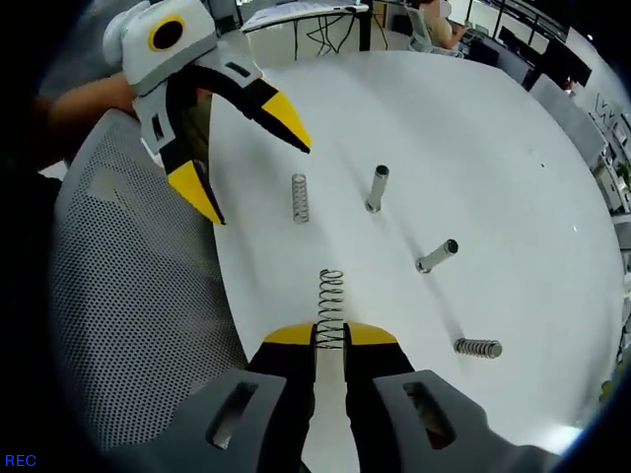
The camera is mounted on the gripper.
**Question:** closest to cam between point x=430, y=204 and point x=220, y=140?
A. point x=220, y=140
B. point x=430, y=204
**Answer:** B.

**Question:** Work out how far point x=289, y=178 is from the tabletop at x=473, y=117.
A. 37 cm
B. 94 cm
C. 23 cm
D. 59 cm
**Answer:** A.

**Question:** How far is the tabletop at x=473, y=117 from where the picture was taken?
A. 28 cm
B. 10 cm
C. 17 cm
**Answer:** A.

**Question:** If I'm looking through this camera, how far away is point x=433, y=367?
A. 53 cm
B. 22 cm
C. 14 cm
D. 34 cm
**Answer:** C.

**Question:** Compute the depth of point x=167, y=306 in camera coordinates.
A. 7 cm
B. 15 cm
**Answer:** B.

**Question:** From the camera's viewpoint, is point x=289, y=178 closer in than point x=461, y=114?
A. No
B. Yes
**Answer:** B.

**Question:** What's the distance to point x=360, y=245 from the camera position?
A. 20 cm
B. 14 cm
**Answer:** A.

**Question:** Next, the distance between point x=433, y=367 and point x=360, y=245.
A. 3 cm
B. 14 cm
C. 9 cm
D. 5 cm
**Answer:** B.

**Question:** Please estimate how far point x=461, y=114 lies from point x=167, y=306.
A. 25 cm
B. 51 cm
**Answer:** B.

